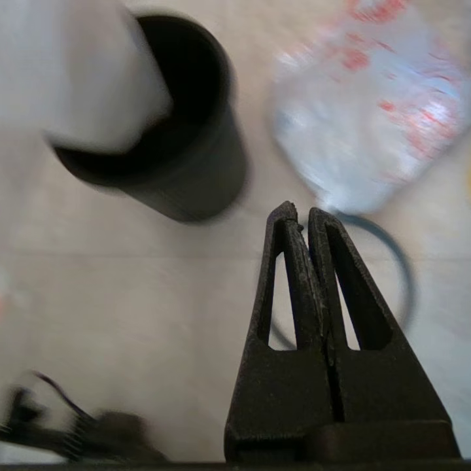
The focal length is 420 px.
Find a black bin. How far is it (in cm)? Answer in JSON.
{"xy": [180, 172], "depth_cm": 50.7}
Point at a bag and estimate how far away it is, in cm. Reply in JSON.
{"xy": [371, 84], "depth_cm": 67.3}
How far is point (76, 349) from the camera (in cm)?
74.3
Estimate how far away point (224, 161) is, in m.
0.58
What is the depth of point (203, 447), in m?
0.68
